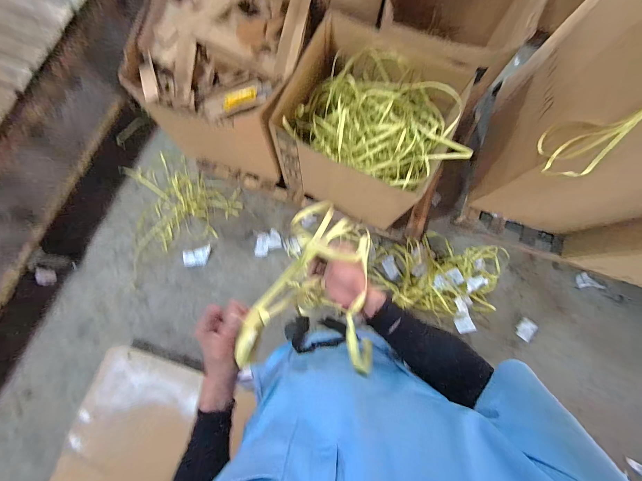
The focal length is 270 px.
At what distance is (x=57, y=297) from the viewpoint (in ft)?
5.204

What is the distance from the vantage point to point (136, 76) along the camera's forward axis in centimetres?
101.1

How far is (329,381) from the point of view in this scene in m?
0.354

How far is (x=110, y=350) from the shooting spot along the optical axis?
1.403 m

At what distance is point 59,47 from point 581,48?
6.398 ft

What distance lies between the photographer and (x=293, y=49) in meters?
1.036

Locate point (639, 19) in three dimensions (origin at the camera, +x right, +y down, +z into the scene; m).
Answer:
(0.860, -0.598, 0.733)

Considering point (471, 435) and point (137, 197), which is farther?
point (137, 197)

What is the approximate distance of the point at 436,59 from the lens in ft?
3.442

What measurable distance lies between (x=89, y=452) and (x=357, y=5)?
7.459ft

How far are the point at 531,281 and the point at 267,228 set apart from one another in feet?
5.108

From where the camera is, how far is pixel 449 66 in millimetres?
1048

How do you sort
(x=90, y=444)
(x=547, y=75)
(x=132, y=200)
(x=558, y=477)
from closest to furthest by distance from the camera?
1. (x=558, y=477)
2. (x=547, y=75)
3. (x=90, y=444)
4. (x=132, y=200)

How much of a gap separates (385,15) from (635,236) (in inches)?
63.39

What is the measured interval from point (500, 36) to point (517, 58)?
2.270 feet

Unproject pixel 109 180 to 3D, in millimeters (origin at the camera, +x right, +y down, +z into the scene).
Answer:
(-1319, -372, 1684)

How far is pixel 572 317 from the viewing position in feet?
5.073

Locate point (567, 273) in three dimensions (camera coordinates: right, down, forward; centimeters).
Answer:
(141.3, 19.0, 155.2)

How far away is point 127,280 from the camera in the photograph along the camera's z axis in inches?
61.13

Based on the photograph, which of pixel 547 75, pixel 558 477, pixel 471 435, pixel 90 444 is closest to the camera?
pixel 558 477

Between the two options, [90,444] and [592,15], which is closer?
[592,15]

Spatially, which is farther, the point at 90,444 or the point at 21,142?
the point at 90,444

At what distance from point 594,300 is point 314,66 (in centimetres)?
194.1
